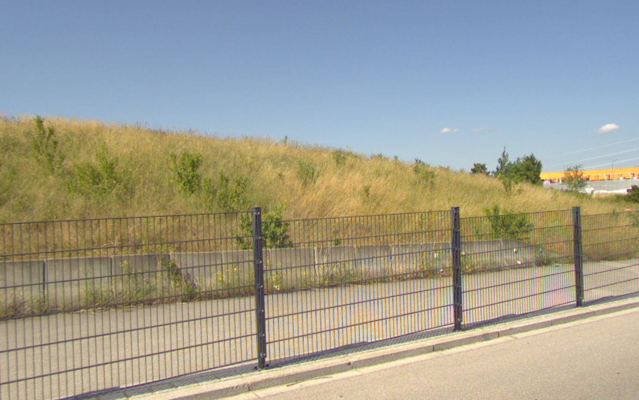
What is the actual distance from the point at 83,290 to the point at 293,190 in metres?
10.2

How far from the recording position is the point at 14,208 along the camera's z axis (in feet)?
40.6

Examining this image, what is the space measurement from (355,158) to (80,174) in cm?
1523

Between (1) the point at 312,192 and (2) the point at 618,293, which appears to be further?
(1) the point at 312,192

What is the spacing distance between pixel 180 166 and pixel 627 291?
1218cm

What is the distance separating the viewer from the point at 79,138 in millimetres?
19055

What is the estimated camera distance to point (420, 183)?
26329 millimetres

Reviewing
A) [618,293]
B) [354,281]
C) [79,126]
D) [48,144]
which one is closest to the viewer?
[618,293]

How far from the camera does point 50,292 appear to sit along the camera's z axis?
775cm

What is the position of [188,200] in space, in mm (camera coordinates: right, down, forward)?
(-3966, -7, 15653)

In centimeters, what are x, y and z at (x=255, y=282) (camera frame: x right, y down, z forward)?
(-119, 146, 963)

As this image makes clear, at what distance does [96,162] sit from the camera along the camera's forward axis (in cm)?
1615

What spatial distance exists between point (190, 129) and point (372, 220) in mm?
12048

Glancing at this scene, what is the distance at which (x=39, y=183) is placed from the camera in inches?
541

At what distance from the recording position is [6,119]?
19673 mm

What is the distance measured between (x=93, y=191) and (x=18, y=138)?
5.97 m

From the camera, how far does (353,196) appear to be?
1802 cm

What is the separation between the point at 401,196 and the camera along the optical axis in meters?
21.0

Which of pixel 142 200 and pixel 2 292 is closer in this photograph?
pixel 2 292

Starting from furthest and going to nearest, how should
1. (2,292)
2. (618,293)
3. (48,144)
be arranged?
1. (48,144)
2. (618,293)
3. (2,292)

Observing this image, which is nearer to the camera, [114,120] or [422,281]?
[422,281]

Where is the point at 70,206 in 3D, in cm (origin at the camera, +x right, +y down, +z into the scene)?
(-612, 15, 1261)

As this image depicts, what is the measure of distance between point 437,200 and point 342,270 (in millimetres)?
10020
